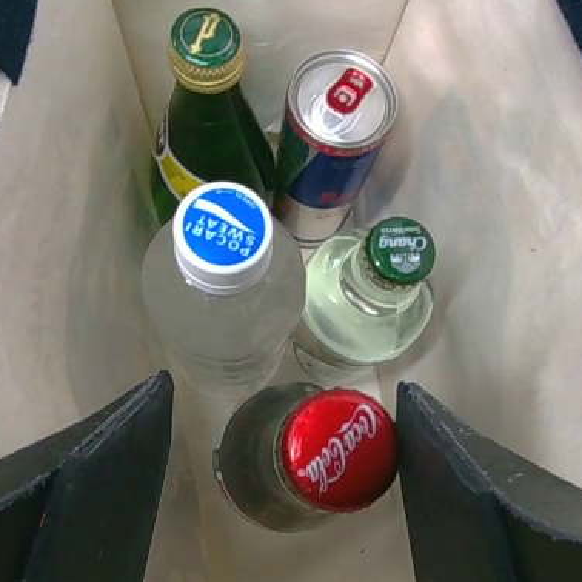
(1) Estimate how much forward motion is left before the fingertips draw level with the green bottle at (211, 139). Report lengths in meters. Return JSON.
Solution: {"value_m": 0.144}
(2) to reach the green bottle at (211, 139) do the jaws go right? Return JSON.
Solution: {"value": false}
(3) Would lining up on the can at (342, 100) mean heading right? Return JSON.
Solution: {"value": true}
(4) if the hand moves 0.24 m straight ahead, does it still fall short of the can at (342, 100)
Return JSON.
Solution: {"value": false}
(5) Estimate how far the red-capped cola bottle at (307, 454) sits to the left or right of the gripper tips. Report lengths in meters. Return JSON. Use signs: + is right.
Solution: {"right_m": 0.006}
